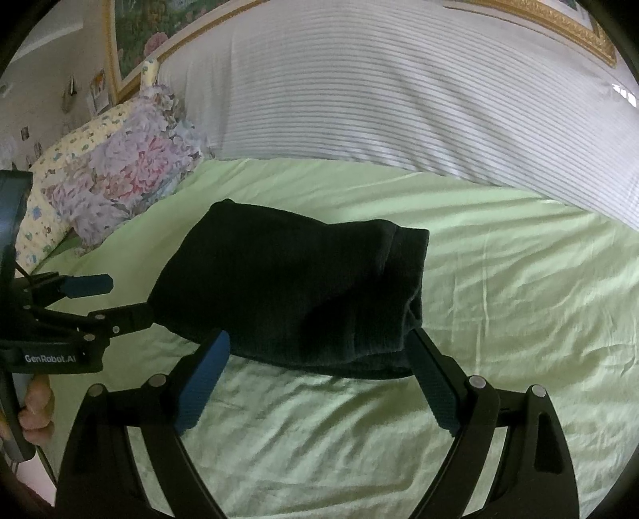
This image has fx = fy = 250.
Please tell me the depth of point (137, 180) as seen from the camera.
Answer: 42.4cm
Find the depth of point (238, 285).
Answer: 19.4cm
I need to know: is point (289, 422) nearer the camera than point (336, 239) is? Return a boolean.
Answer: true
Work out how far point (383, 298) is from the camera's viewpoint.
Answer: 16.8cm
